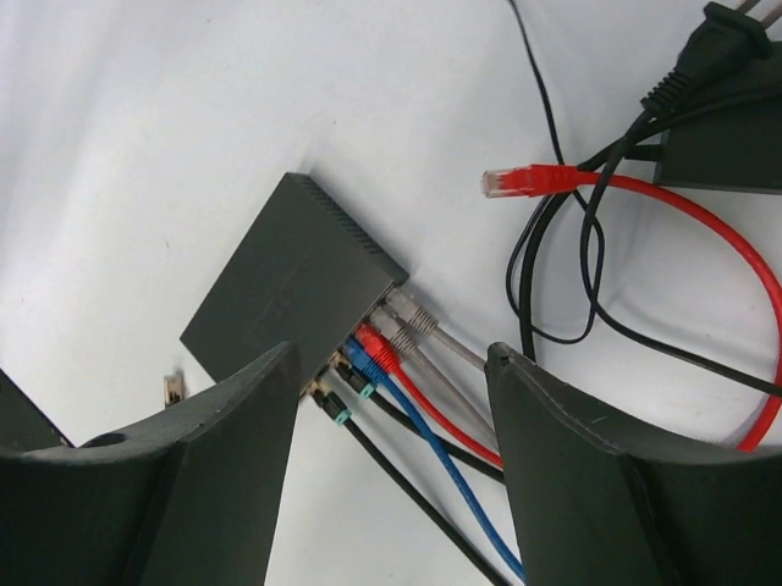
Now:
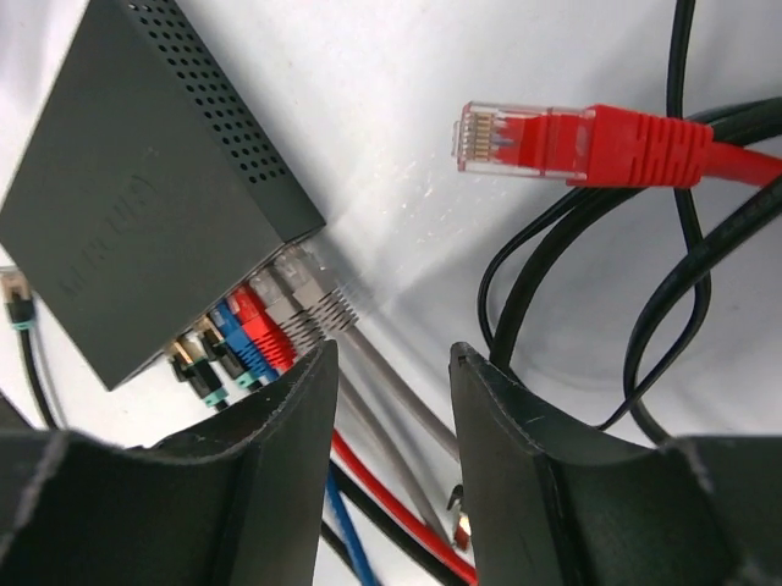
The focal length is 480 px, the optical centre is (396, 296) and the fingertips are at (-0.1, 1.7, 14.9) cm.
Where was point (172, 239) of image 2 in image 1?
[320, 301]
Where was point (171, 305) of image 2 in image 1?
[317, 347]
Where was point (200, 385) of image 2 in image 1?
[333, 408]
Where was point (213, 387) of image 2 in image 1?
[341, 408]
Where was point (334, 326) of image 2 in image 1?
[425, 328]
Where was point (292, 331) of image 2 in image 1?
[399, 341]
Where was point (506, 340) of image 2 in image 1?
[525, 307]
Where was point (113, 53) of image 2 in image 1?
[288, 206]
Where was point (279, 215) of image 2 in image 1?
[387, 268]
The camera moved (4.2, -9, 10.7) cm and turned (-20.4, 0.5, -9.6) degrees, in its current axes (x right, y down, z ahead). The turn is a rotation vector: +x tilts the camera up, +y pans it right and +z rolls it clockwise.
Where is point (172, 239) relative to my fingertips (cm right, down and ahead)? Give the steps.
Same point in image 1: (320, 301)
Lens distortion: small
Without the rotation = (320, 301) rotated by (20.4, -0.5, 9.6) degrees = (326, 109)
Parallax in x = 326 - 172 = 154 px
Pixels from centre = 326 - 396 = -70 px
Depth = (focal length × move right - pixels from centre × move ahead) / parallax = (480 × 4.2 - (-70) × 10.7) / 154 = (2016 - (-749)) / 154 = 2765 / 154 = 18.0 cm
Right of the camera = (x - centre x) × depth / focal length = (172 - 396) × 18.0 / 480 = -8.4 cm
Down from the camera = (y - centre y) × depth / focal length = (239 - 296) × 18.0 / 480 = -2.1 cm
Offset = (right, down, depth) - fingertips = (-8.4, -2.1, 18.0) - (-0.1, 1.7, 14.9) = (-8.3, -3.8, 3.1) cm
If I closed now, would that point be between the fingertips? no
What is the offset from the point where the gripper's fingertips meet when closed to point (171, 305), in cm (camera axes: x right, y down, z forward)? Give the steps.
Same point in image 1: (317, 347)
Lens distortion: small
Without the rotation = (317, 347) rotated by (20.4, -0.5, 9.6) degrees = (317, 159)
Parallax in x = 317 - 171 = 146 px
Pixels from centre = 317 - 396 = -79 px
Depth = (focal length × move right - pixels from centre × move ahead) / parallax = (480 × 4.2 - (-79) × 10.7) / 146 = (2016 - (-845.3)) / 146 = 2861.3 / 146 = 19.6 cm
Right of the camera = (x - centre x) × depth / focal length = (171 - 396) × 19.6 / 480 = -9.2 cm
Down from the camera = (y - centre y) × depth / focal length = (305 - 296) × 19.6 / 480 = 0.4 cm
Offset = (right, down, depth) - fingertips = (-9.2, 0.4, 19.6) - (-0.1, 1.7, 14.9) = (-9.1, -1.3, 4.7) cm
If I closed now, would that point be between the fingertips? no
